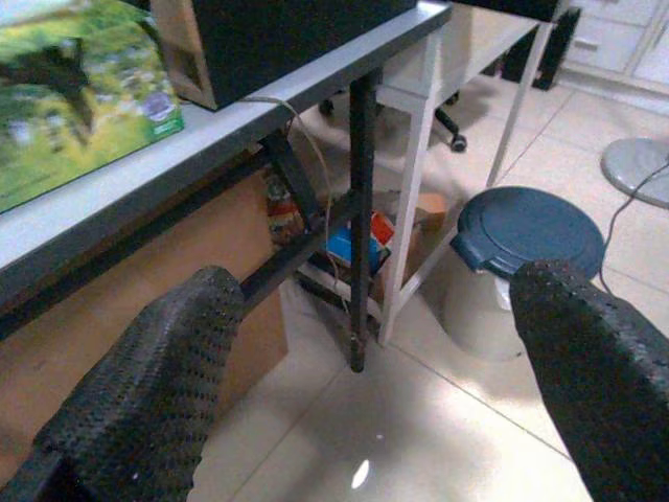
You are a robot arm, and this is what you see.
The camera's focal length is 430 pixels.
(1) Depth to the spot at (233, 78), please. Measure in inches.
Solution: roughly 11.2 in
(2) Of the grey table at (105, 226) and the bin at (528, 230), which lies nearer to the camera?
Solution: the grey table
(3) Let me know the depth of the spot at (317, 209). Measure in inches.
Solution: roughly 21.7 in
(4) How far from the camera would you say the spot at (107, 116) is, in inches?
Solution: roughly 8.9 in
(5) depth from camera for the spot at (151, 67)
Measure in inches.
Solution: roughly 9.1 in
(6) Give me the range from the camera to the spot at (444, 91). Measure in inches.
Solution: roughly 23.4 in
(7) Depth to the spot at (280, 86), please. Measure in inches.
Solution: roughly 12.4 in
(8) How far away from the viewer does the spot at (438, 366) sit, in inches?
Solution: roughly 38.4 in
